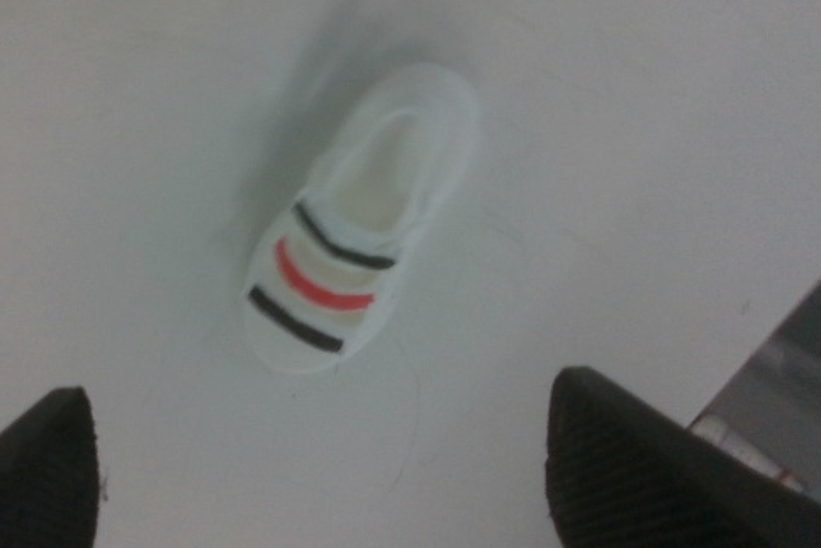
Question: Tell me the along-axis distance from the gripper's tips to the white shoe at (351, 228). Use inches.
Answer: 5.7 in.

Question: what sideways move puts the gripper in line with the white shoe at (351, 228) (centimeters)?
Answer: 1.3 cm to the right.

